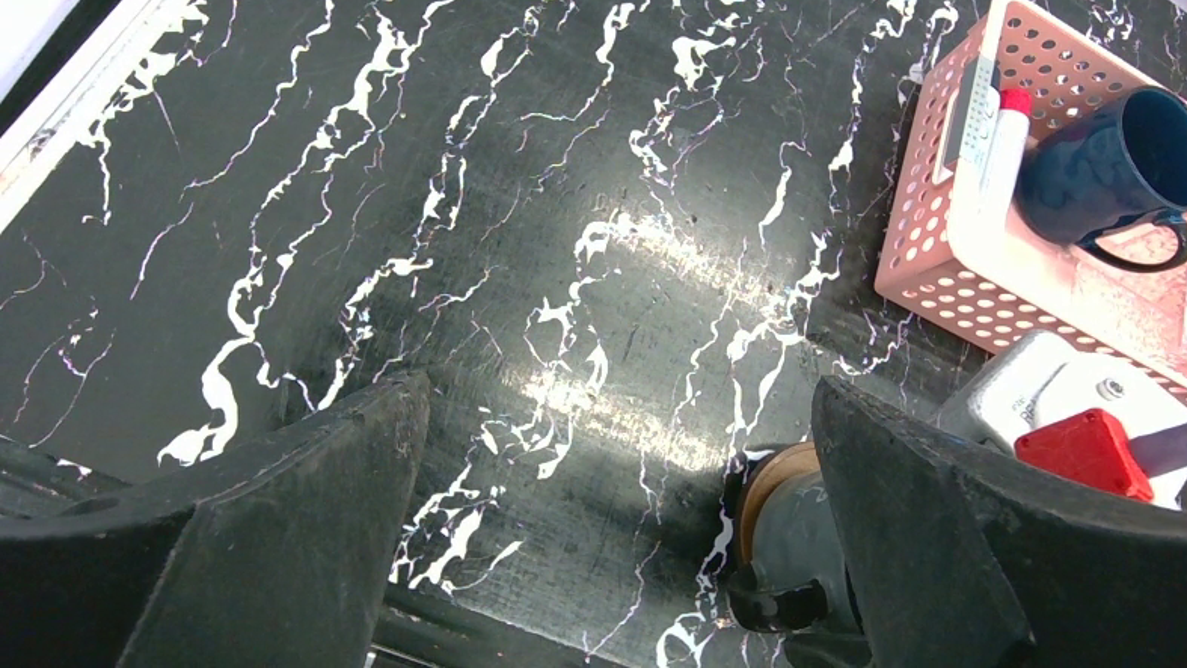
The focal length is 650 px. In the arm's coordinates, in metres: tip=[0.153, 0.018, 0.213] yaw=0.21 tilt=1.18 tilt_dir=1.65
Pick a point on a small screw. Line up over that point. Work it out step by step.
Small screw: pixel (1112, 389)
Going straight down, the gripper lands at: (501, 449)
Gap right in the image: about 0.111 m
Gap up in the image: about 0.000 m
Image right, in the arm's axes = (cos(yaw), sin(yaw)) = (cos(0.21), sin(0.21)) = (0.978, 0.208)
Image up, in the arm's axes = (-sin(yaw), cos(yaw)) = (-0.208, 0.978)
Move = gap right * image right + gap up * image up = 0.111 * (0.978, 0.208) + 0.000 * (-0.208, 0.978) = (0.109, 0.023) m
Target = tip + move = (0.153, 0.018) + (0.109, 0.023) = (0.262, 0.041) m
Length of the move = sqrt(0.109^2 + 0.023^2) = 0.111 m
Lined up to begin with (within 0.02 m)? 0.111 >= 0.02, so no
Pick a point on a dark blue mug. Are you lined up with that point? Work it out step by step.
Dark blue mug: pixel (1121, 171)
Going straight down, the gripper lands at: (501, 449)
Gap right in the image: about 0.370 m
Gap up in the image: about 0.175 m
Image right, in the arm's axes = (cos(yaw), sin(yaw)) = (cos(0.21), sin(0.21)) = (0.978, 0.208)
Image up, in the arm's axes = (-sin(yaw), cos(yaw)) = (-0.208, 0.978)
Move = gap right * image right + gap up * image up = 0.370 * (0.978, 0.208) + 0.175 * (-0.208, 0.978) = (0.325, 0.248) m
Target = tip + move = (0.153, 0.018) + (0.325, 0.248) = (0.478, 0.266) m
Length of the move = sqrt(0.325^2 + 0.248^2) = 0.409 m
Lined up (within 0.02 m)? 0.409 >= 0.02, so no
